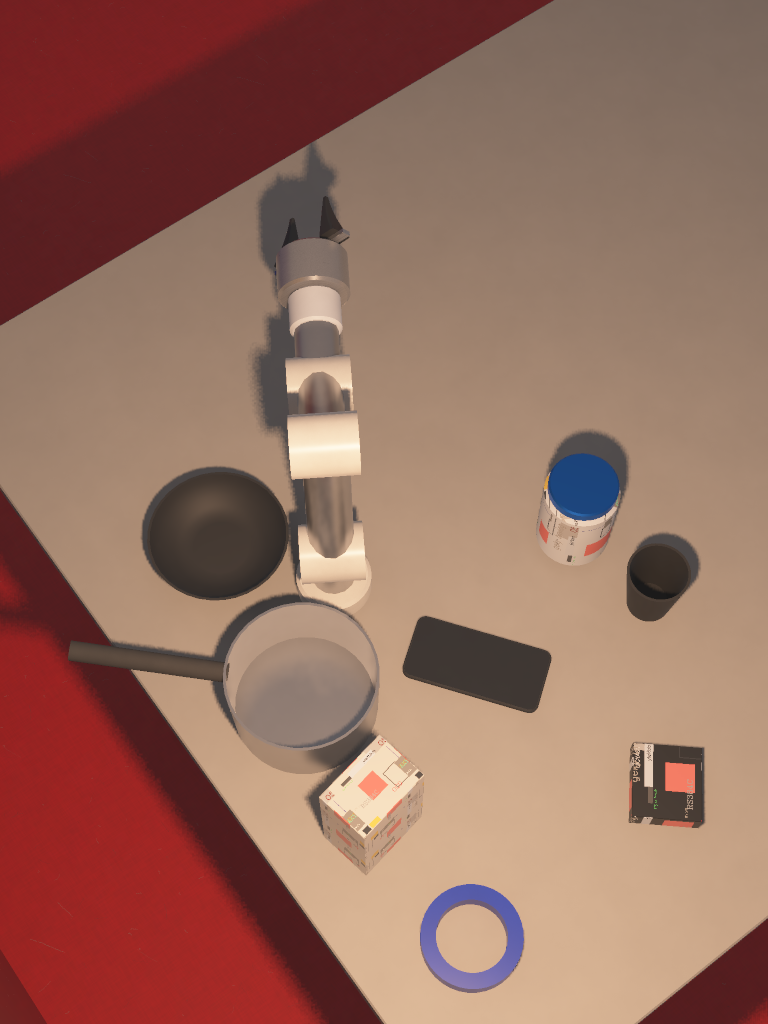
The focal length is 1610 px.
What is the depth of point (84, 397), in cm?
200.6
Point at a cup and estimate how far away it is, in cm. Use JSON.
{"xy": [655, 580], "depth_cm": 188.3}
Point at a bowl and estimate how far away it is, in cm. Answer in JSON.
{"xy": [218, 536], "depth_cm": 191.8}
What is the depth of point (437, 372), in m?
2.020
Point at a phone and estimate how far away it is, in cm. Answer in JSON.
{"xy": [477, 664], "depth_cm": 184.3}
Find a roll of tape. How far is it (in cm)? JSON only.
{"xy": [494, 906], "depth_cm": 170.7}
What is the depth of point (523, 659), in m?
1.845
